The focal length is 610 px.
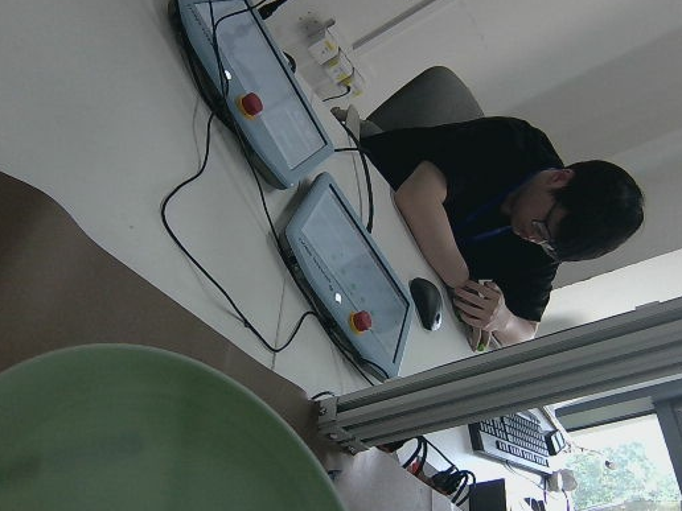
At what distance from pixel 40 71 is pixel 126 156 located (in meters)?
0.115

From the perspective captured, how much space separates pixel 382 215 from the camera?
1221 millimetres

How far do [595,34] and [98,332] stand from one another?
7.953 ft

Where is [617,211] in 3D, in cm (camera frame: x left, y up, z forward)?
(-54.9, 8.6, 123.2)

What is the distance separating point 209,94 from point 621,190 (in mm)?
844

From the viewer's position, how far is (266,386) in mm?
560

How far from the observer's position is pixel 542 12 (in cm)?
232.0

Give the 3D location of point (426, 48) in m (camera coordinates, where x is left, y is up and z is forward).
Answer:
(-0.334, 0.815, 2.445)

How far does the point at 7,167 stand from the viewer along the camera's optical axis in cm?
53.5

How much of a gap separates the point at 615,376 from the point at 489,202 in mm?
978

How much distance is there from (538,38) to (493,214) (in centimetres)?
126.2

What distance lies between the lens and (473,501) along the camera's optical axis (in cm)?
108.5

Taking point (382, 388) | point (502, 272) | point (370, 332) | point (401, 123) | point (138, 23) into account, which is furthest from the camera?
point (401, 123)

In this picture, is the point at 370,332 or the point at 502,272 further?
the point at 502,272

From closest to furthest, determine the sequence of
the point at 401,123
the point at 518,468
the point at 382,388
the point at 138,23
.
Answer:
the point at 382,388
the point at 138,23
the point at 518,468
the point at 401,123

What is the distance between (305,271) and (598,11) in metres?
1.991

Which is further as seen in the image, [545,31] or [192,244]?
[545,31]

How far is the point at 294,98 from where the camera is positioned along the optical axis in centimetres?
100.7

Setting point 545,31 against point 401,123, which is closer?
point 401,123

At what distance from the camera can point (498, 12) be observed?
7.636ft

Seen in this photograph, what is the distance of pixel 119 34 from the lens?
73.2 centimetres

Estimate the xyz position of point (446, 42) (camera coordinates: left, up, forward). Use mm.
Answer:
(-408, 828, 2423)

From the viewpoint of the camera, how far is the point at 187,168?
0.749 m
